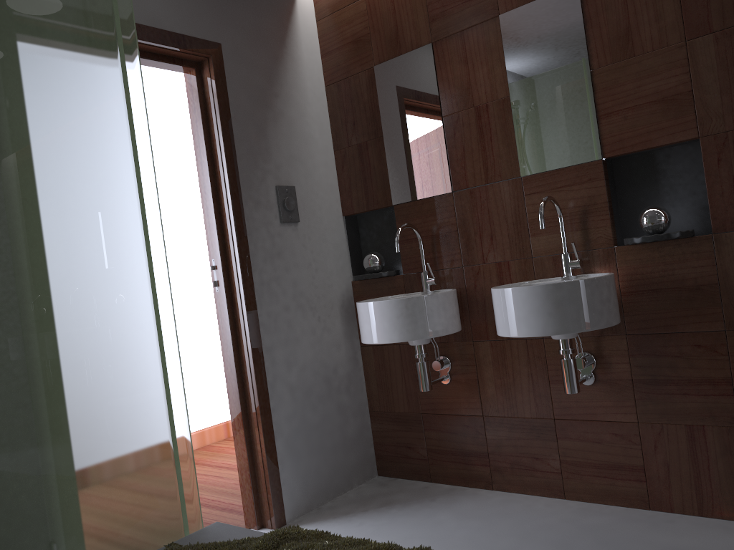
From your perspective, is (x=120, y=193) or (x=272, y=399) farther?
(x=272, y=399)

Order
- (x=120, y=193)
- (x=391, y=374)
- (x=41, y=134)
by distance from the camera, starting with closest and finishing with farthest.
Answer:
1. (x=41, y=134)
2. (x=120, y=193)
3. (x=391, y=374)

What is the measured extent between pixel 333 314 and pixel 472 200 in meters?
0.84

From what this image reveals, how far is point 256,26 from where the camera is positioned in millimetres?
2780

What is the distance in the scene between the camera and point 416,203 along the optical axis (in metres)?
2.80

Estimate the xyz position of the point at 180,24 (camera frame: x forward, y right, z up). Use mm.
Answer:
(2472, -726, 974)

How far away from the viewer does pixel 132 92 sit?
144 centimetres

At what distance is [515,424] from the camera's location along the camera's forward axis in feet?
8.48

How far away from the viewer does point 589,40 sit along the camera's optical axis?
2.27 meters

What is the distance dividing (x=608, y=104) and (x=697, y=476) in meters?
1.32

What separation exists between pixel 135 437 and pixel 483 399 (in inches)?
64.8

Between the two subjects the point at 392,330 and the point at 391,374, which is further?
the point at 391,374

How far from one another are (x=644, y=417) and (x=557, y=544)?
1.79 ft

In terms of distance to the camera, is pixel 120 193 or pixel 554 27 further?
pixel 554 27

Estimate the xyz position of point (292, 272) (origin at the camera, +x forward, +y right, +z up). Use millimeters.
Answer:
(2788, -328, 11)

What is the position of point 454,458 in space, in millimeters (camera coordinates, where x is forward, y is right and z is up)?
(2791, 382, -807)

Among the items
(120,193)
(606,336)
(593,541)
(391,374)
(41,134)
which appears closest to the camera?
(41,134)

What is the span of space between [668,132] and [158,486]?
1.89m

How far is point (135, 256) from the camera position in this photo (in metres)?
1.41

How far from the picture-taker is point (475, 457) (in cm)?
272

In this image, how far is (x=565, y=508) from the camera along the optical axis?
7.85 feet

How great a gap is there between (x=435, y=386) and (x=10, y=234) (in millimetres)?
1966

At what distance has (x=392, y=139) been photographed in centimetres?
285
